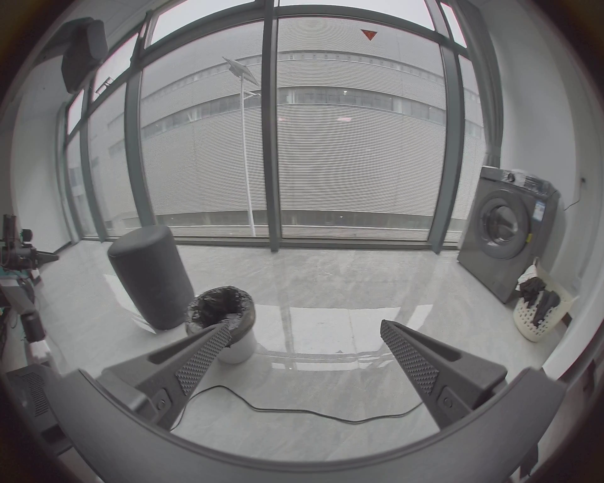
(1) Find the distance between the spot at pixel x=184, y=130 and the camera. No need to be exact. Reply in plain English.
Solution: Depth: 1019 mm.
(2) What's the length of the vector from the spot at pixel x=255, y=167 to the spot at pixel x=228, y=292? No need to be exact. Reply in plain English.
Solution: Roughly 958 mm.
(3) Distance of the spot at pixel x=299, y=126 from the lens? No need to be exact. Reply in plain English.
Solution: I'd estimate 1003 mm.
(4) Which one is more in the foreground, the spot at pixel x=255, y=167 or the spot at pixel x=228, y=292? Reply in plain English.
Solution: The spot at pixel x=228, y=292, by the look of it.
